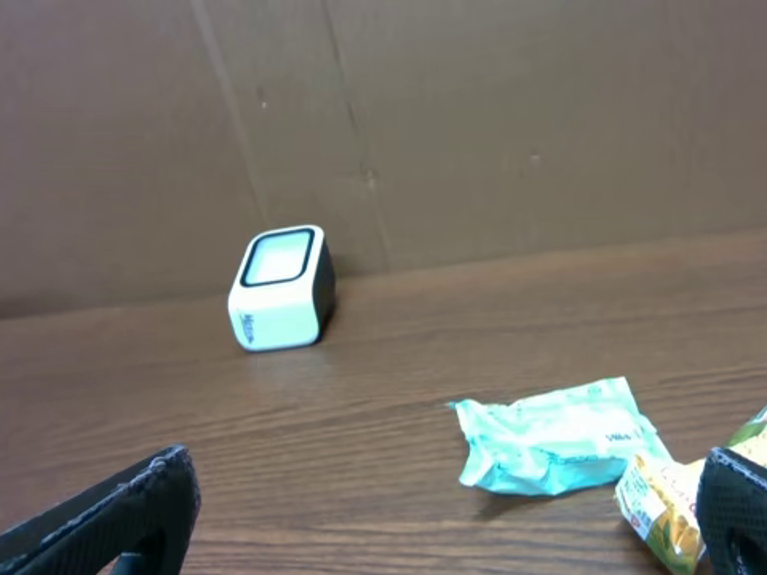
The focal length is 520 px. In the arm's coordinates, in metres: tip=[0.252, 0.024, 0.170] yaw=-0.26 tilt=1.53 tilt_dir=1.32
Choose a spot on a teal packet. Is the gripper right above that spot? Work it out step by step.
Teal packet: at (553, 441)
Going straight down, the gripper lands: below the picture
Offset right in the picture ≈ 0.037 m
Offset up in the picture ≈ 0.171 m
Picture right, in the arm's axes = (cos(yaw), sin(yaw)) = (cos(-0.26), sin(-0.26)) = (0.966, -0.257)
Picture up, in the arm's axes = (-sin(yaw), cos(yaw)) = (0.257, 0.966)
Move = offset right * picture right + offset up * picture up = 0.037 * (0.966, -0.257) + 0.171 * (0.257, 0.966) = (0.080, 0.156) m
New position = tip + move = (0.252, 0.024) + (0.080, 0.156) = (0.332, 0.180) m
Length of the move = sqrt(0.080^2 + 0.156^2) = 0.175 m
Lined up (within 0.02 m)? 0.175 >= 0.02, so no
